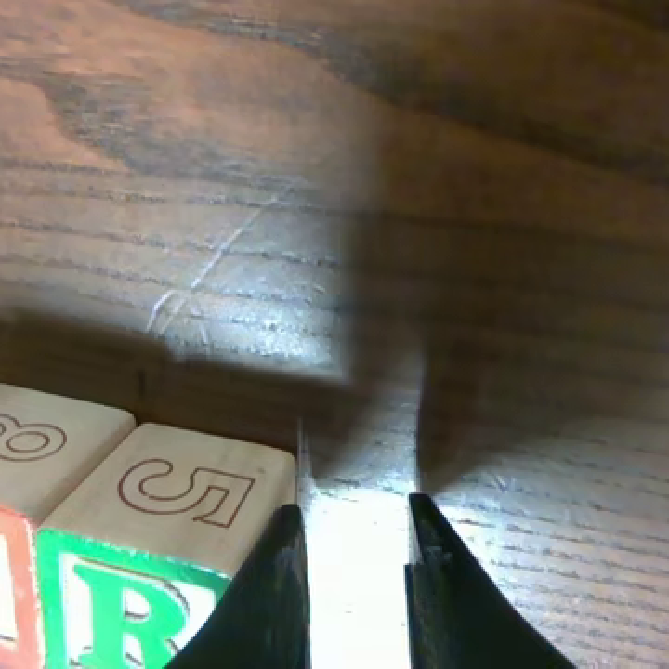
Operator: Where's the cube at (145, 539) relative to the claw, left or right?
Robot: left
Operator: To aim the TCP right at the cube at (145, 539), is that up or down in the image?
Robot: up
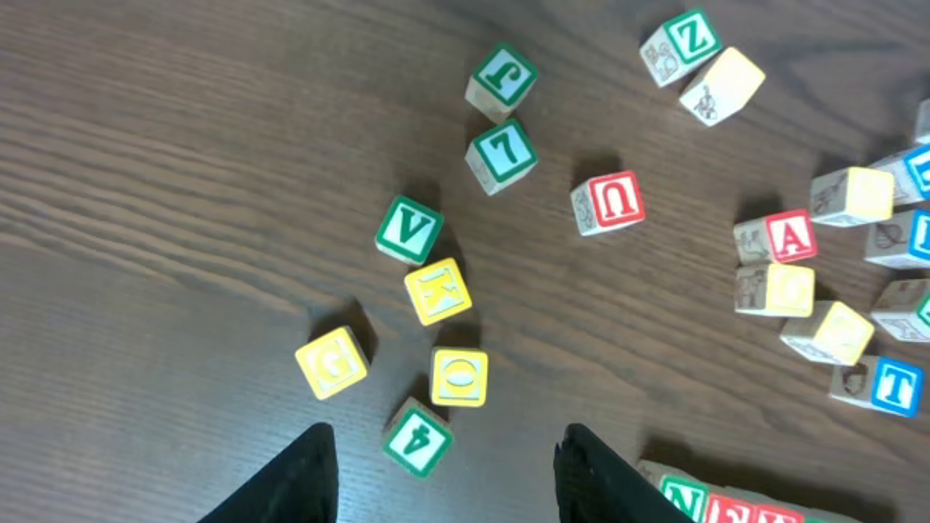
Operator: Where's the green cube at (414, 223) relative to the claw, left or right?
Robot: left
